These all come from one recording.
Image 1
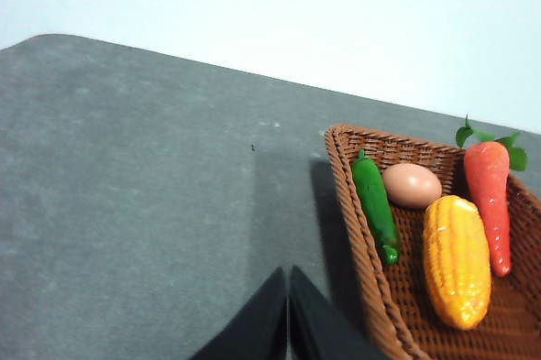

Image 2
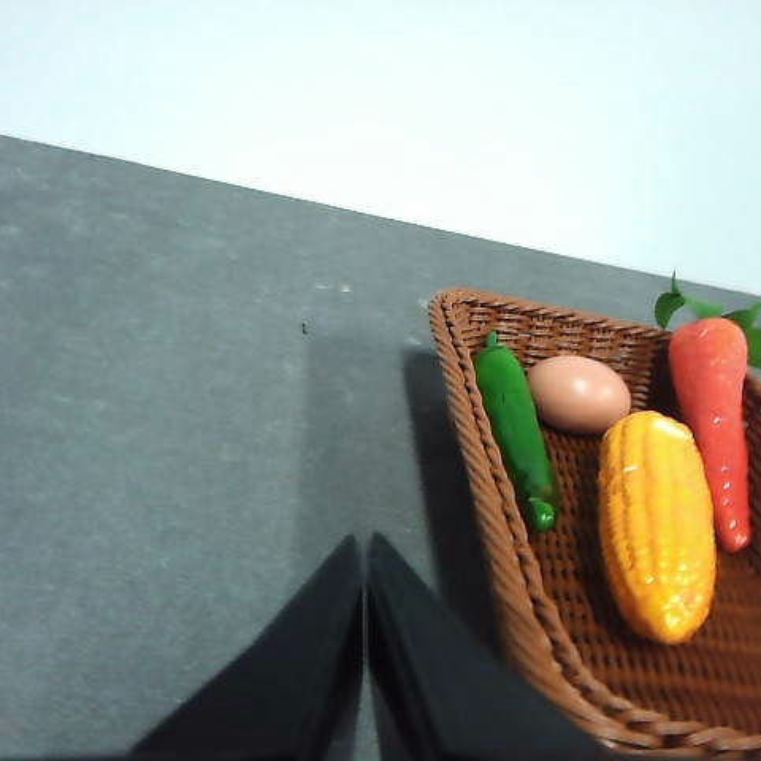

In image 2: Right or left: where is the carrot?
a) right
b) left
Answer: a
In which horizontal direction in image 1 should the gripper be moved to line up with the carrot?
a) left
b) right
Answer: b
